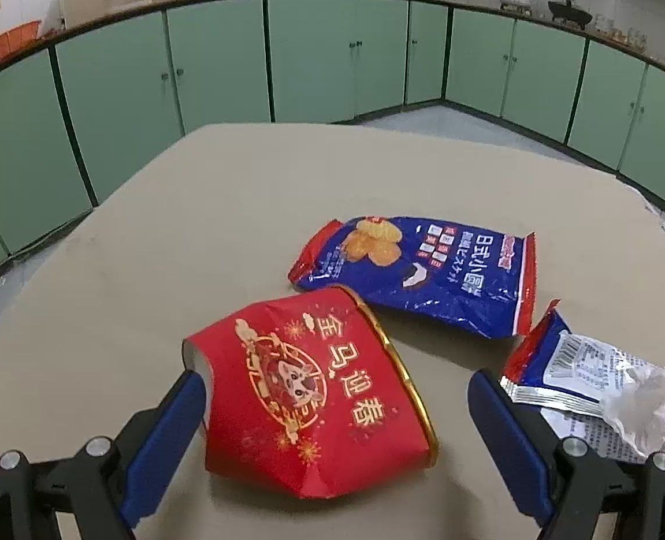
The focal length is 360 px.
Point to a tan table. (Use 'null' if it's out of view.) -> (231,203)
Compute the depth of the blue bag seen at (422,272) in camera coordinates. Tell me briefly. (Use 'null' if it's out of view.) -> Looks like 17.9 cm.
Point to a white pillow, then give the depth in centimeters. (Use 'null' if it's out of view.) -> null
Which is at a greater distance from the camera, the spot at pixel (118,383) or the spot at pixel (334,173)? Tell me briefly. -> The more distant is the spot at pixel (334,173).
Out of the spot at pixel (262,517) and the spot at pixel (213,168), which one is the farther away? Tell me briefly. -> The spot at pixel (213,168) is farther.
